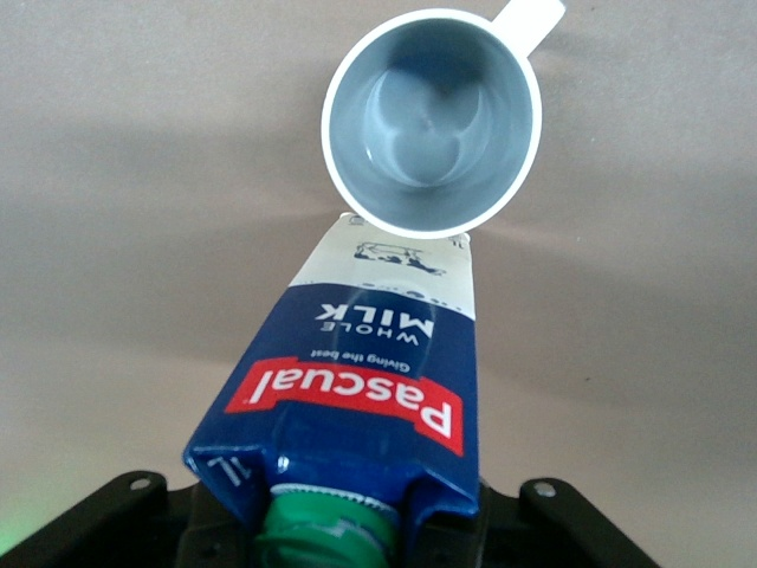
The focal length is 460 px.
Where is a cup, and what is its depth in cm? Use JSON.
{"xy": [431, 118], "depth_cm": 24.6}
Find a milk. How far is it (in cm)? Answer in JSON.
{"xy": [368, 378], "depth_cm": 10.8}
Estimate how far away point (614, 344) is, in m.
0.292
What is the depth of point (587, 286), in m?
0.280
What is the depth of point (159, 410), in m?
0.346
